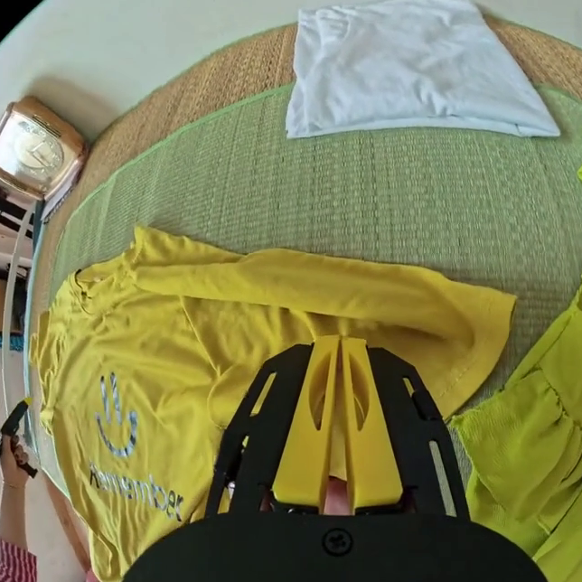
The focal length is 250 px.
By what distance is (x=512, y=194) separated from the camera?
180mm

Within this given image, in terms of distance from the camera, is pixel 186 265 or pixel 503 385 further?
pixel 186 265

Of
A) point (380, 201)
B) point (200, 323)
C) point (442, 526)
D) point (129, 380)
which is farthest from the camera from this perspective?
point (129, 380)

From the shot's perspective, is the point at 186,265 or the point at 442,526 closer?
the point at 442,526

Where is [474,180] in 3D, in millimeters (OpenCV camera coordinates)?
(171, -120, 199)

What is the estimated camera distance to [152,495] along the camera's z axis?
0.275m

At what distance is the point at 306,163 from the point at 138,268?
26.9 centimetres

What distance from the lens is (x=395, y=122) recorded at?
9.40 inches

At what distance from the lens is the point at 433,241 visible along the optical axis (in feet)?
0.669

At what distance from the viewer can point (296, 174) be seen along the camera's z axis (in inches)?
10.93

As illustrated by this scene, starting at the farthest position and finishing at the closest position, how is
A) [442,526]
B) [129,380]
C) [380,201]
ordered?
[129,380] > [380,201] > [442,526]

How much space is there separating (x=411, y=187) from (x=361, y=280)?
11.0 cm

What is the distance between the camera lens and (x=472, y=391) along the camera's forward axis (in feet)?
0.507

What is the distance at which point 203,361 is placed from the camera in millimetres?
269

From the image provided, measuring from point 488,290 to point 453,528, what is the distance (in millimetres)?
193

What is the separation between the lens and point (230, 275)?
0.259m

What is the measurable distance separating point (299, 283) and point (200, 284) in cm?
11.7

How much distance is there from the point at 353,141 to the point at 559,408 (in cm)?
32.2

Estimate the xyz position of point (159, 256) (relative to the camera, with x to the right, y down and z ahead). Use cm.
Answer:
(-18.2, -5.4, 33.6)

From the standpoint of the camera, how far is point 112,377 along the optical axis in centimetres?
35.4

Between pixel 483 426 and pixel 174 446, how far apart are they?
1.113 ft

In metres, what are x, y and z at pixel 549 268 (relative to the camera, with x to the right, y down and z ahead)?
(0.227, -0.036, 0.153)

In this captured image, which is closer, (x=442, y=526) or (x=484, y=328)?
(x=442, y=526)
